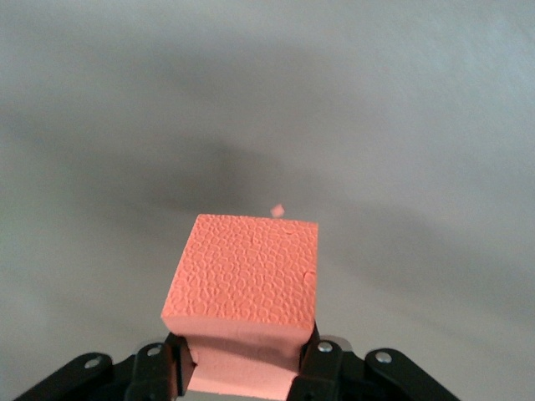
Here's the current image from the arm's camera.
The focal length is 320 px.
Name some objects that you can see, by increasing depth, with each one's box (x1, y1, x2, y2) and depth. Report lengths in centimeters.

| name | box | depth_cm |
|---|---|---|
| small pink foam piece | [161, 215, 318, 400] | 13.2 |
| small pink foam piece | [271, 204, 285, 218] | 31.8 |

